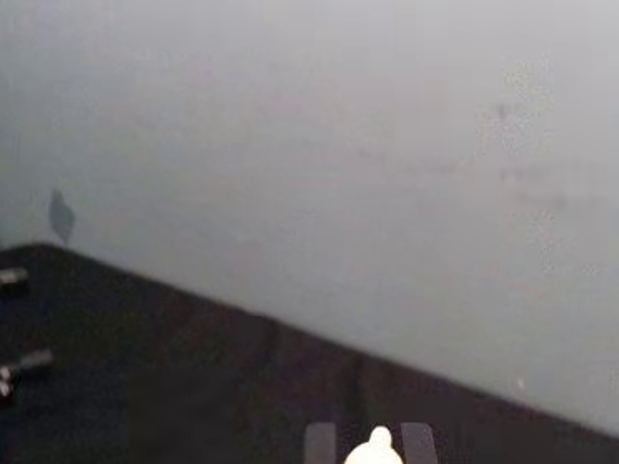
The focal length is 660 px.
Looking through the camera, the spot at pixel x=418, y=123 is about 18 inches away.
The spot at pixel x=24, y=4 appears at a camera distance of 29 inches.
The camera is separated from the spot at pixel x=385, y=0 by 18 inches.
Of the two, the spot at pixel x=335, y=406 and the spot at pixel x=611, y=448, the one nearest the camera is the spot at pixel x=611, y=448.
